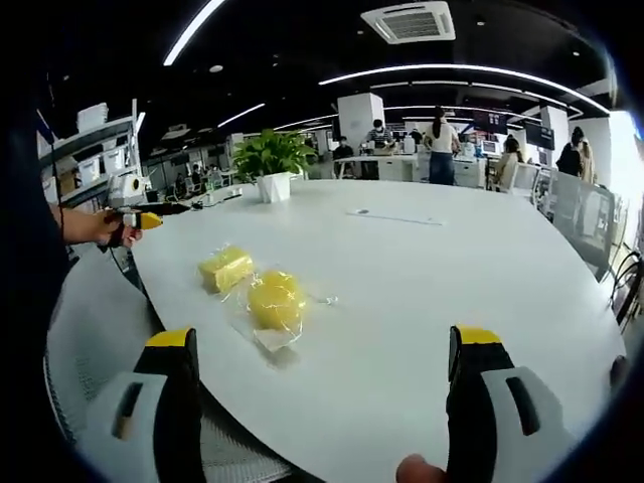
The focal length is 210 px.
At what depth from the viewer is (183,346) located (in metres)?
0.079

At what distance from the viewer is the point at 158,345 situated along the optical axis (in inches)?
2.86

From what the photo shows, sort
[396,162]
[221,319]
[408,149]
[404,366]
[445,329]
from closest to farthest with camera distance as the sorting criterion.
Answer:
[404,366], [445,329], [221,319], [396,162], [408,149]

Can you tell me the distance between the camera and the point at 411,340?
20.8cm

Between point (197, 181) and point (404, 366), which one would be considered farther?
point (197, 181)

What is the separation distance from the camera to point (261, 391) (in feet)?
0.543

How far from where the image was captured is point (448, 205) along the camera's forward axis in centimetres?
64.6

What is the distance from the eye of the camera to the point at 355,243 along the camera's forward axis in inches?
18.21

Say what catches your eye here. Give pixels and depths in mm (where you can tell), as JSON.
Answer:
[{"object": "potted plant", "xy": [272, 162], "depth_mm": 825}, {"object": "rectangular block", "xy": [225, 268], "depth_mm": 345}, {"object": "rounder block", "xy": [275, 299], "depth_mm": 256}, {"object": "mesh chair", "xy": [96, 332]}]

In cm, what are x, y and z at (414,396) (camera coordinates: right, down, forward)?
(8.4, 14.7, 14.3)

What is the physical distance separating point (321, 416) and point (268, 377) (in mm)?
72

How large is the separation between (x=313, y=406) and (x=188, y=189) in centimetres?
605.7

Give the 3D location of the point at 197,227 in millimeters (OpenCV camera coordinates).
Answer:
(-503, -41, 743)

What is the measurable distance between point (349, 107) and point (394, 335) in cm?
581.7

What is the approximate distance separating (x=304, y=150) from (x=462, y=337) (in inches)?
36.47

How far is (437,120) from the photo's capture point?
2.124 meters

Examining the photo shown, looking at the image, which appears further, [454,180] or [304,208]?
[454,180]

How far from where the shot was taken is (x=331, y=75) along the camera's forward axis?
350.9 cm
